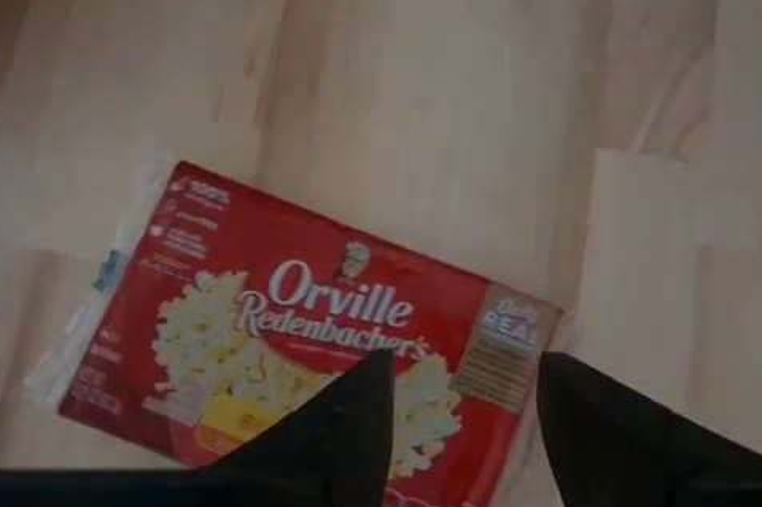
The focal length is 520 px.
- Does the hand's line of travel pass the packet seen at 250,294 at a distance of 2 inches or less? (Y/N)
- N
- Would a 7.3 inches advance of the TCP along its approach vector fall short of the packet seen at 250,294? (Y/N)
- N
